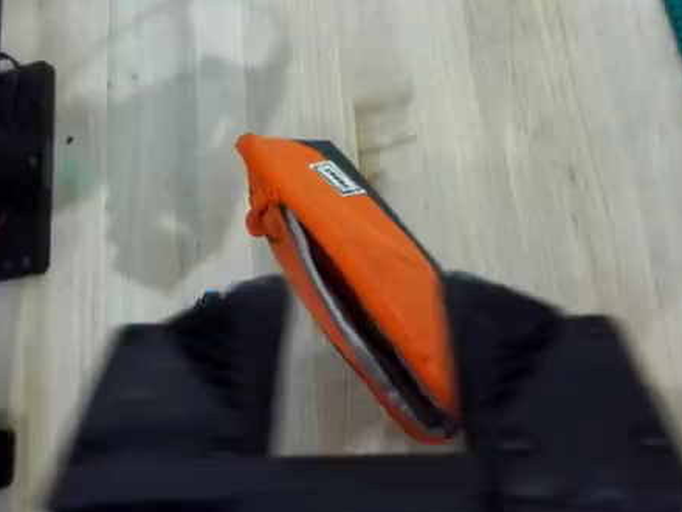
1. Is the distance from the camera to the bag at pixel (355, 269) greater than the distance to the surface at (179, 6)? Reply YES or NO.
NO
